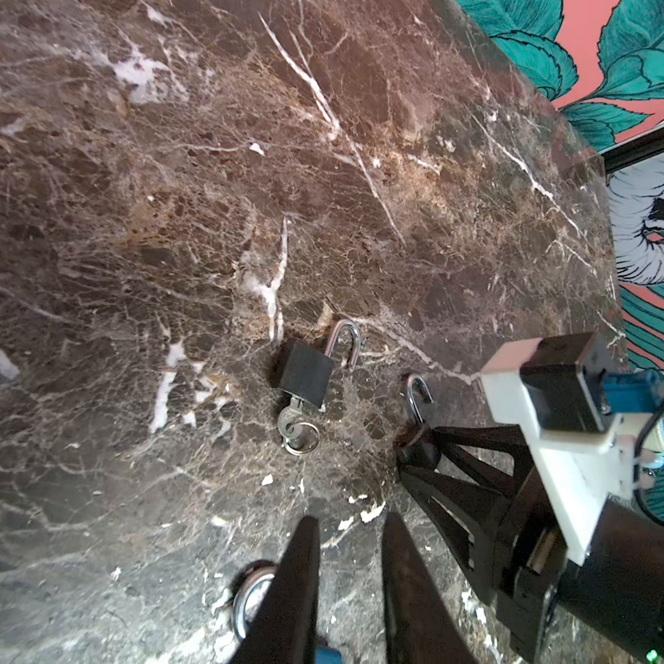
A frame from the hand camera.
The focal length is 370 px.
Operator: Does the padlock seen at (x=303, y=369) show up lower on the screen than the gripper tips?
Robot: no
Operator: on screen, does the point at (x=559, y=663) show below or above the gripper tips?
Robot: below
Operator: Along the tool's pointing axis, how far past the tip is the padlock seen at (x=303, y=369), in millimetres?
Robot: about 112 mm
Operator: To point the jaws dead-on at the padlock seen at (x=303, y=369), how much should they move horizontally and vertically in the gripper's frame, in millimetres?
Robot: 21 mm left and 28 mm down
